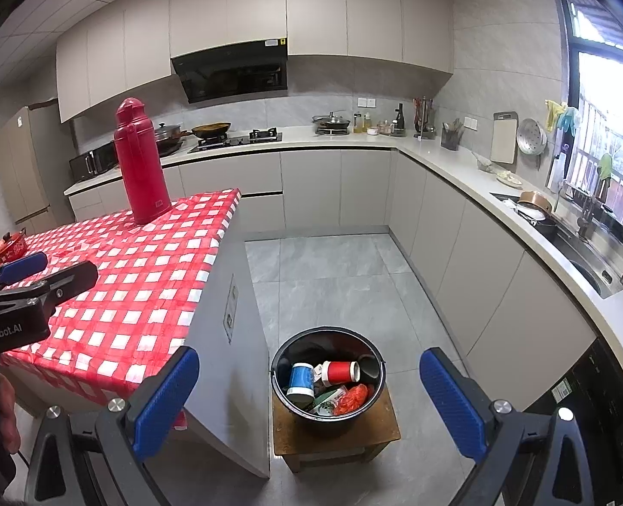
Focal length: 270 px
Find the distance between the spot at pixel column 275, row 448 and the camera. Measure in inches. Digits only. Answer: 22.0
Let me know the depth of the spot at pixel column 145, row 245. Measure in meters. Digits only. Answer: 0.574
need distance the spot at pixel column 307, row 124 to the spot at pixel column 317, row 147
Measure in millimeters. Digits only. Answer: 561
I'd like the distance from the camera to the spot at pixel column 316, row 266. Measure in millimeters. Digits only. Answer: 1916
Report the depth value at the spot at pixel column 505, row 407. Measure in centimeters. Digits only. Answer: 6.1
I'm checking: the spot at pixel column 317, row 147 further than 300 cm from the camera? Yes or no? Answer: no
